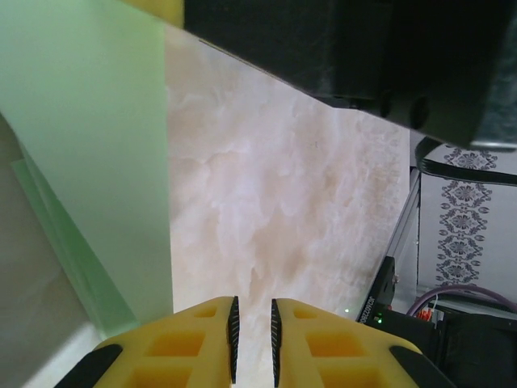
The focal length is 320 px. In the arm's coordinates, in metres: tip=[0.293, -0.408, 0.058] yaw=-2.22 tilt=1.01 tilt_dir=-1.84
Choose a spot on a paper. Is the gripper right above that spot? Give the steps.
Paper: at (89, 146)
Where the gripper would land: (166, 282)
Offset right in the picture ≈ -0.025 m
Offset up in the picture ≈ 0.049 m
Picture right, in the arm's axes = (cos(yaw), sin(yaw)) = (cos(-2.22), sin(-2.22)) = (-0.605, -0.797)
Picture up, in the arm's axes = (-sin(yaw), cos(yaw)) = (0.797, -0.605)
Move = offset right × picture right + offset up × picture up = -0.025 × (-0.605, -0.797) + 0.049 × (0.797, -0.605) = (0.054, -0.010) m
Target = tip + move = (0.293, -0.408) + (0.054, -0.010) = (0.347, -0.418) m
Length of the move = √(0.054² + (-0.010)²) = 0.055 m
Lined up (within 0.02 m)? 0.055 ≥ 0.02, so no
